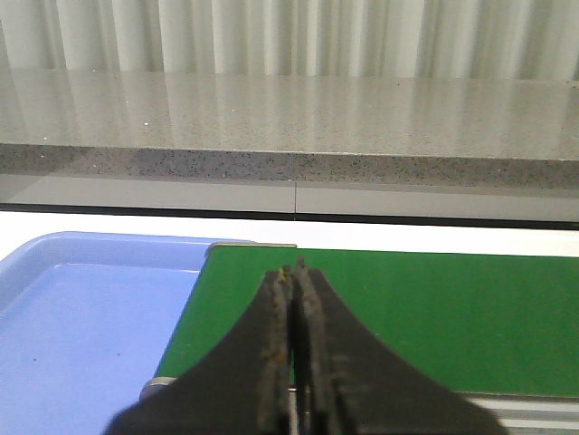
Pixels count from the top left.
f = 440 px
Q: Is the spot at pixel [459, 176] located more distant from the camera compared to the spot at pixel [369, 288]?
A) Yes
B) No
A: A)
Q: I want to know how far the spot at pixel [369, 288] is from the spot at pixel [113, 203].
A) 38 cm
B) 70 cm
A: A)
Q: How far away from the viewer does the spot at pixel [211, 138] sit?
A) 258 cm
B) 157 cm
C) 95 cm
D) 58 cm
A: D)
Q: What's the spatial distance between the spot at pixel [459, 176] and the spot at pixel [43, 250]?
A) 132 cm
B) 78 cm
C) 220 cm
D) 47 cm
A: D)
